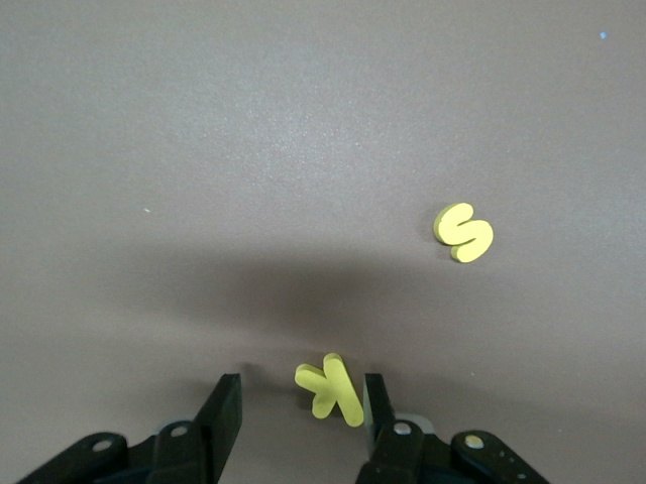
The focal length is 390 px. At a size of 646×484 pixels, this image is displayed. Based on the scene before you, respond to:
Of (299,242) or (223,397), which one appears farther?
(299,242)

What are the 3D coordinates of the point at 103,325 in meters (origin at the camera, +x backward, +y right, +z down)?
(-0.172, -0.099, 0.035)

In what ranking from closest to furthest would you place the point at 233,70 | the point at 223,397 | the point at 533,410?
1. the point at 223,397
2. the point at 233,70
3. the point at 533,410

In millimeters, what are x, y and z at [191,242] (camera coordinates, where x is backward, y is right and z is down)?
(-170, -59, -2)

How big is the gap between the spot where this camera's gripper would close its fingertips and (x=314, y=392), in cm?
1.6

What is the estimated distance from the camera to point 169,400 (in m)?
0.177

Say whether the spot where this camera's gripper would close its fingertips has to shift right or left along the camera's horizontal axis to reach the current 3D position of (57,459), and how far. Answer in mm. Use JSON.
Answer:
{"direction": "left", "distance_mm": 59}

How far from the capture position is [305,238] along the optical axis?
17.2 cm

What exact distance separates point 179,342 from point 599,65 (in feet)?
0.727

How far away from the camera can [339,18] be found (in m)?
0.163

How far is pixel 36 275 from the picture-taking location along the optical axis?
0.169 metres

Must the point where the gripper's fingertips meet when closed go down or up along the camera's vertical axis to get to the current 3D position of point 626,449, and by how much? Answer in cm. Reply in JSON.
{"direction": "down", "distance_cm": 3.6}

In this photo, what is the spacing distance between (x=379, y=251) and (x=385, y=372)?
0.056m

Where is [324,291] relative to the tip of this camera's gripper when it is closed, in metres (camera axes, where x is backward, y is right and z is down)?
(-0.010, 0.010, -0.042)

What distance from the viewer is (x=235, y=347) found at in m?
0.176

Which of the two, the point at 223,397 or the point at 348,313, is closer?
the point at 223,397

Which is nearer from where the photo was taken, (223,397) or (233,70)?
(223,397)

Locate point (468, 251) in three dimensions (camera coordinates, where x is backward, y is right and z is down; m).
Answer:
(-0.168, 0.061, 0.002)

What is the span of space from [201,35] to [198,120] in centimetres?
3.5

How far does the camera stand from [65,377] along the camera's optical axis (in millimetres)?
174

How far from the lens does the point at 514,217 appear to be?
0.175m

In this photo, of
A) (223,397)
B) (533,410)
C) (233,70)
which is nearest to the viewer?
(223,397)

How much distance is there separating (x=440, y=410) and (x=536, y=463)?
0.055 metres

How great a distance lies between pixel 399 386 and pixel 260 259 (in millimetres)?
86

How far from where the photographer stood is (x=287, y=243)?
17.2 cm

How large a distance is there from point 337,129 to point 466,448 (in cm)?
12.7

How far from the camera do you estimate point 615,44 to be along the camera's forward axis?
16.9 cm
